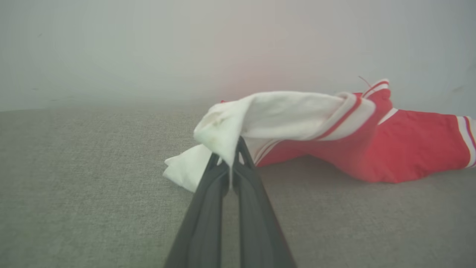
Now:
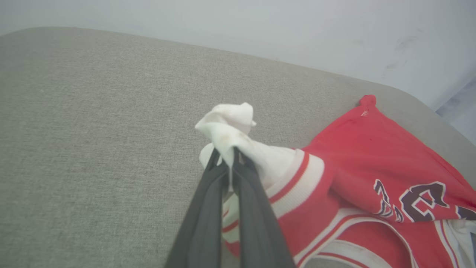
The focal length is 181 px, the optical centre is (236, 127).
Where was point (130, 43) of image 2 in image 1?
[115, 156]
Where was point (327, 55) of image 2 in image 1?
[398, 97]
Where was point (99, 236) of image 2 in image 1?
out of view
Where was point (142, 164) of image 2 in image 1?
out of view
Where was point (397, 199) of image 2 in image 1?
out of view
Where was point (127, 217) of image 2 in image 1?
out of view
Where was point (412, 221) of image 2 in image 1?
out of view
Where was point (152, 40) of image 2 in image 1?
[156, 132]
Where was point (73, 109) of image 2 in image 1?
out of view
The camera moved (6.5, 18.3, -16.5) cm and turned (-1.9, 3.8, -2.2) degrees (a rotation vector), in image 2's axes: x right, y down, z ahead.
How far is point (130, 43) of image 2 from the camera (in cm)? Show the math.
Same point in image 1: (115, 156)
Lens distortion: small
Corrected for the turn = (115, 156) rotated by (1.9, -3.8, 2.2) degrees = (96, 146)
Shift in y = 146 - 43 = 103 px
Pixels from centre = 146 - 127 = 19 px
Depth = (focal length × move down - pixels from centre × move ahead) / shift = (181 × 18.3 - 19 × (-16.5)) / 103 = (3312.3 - (-313.5)) / 103 = 3625.8 / 103 = 35.2 cm
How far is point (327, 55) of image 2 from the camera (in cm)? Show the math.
Same point in image 1: (398, 97)
Lens distortion: too large to triangulate
Depth ≈ 64.2 cm
